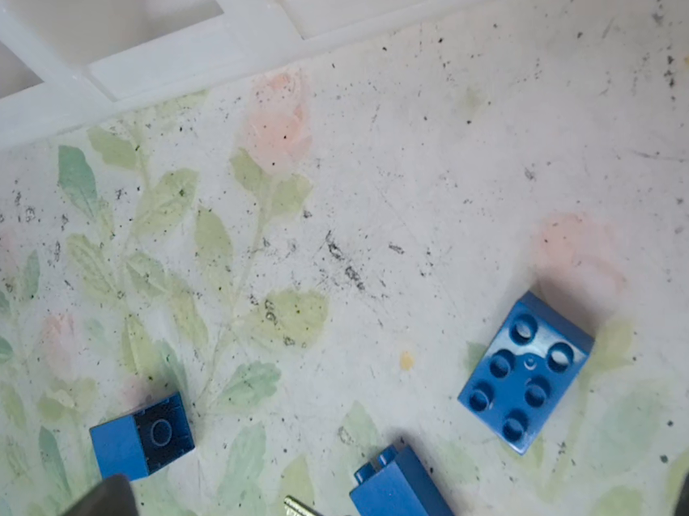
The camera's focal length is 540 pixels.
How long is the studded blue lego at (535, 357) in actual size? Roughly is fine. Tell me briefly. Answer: Tip to tip, the studded blue lego at (535, 357) measures about 5cm.
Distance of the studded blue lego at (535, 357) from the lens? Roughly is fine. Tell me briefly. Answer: The camera sees the studded blue lego at (535, 357) at a depth of 21cm.
